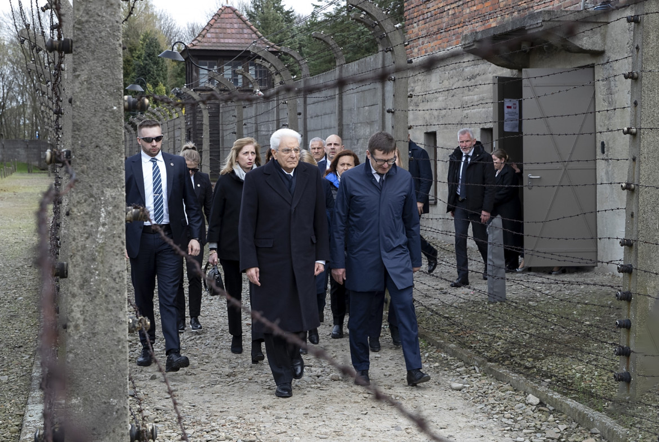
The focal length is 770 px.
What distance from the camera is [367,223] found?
230 inches

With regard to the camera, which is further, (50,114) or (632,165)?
(50,114)

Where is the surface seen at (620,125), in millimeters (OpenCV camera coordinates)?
(3542, -1167, 9414)

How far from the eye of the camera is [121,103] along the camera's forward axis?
248 centimetres

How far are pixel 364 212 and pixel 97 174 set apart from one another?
11.7 ft

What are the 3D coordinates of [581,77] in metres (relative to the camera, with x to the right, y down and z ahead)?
(3.21, -1.83, 9.88)

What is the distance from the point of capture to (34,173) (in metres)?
62.4

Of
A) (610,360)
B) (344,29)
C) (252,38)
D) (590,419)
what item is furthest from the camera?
(252,38)

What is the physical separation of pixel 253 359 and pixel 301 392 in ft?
3.14

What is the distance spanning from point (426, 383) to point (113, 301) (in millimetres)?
3733

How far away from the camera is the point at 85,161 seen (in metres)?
2.43

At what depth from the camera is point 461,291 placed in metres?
9.27

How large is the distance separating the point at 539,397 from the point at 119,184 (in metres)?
3.61

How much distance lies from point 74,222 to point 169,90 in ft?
182

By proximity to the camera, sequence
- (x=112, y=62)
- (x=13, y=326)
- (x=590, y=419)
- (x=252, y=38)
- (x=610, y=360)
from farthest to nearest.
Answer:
(x=252, y=38) → (x=13, y=326) → (x=610, y=360) → (x=590, y=419) → (x=112, y=62)

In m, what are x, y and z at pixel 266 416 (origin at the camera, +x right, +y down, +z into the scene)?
(-0.41, 1.29, 5.09)

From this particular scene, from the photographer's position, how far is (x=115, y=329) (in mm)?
2504

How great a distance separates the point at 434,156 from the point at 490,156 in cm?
520

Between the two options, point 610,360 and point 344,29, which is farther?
point 344,29

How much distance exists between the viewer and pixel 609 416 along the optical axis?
4590 mm

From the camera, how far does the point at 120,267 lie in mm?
2510

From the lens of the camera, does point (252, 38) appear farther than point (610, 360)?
Yes

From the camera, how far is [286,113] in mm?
13586
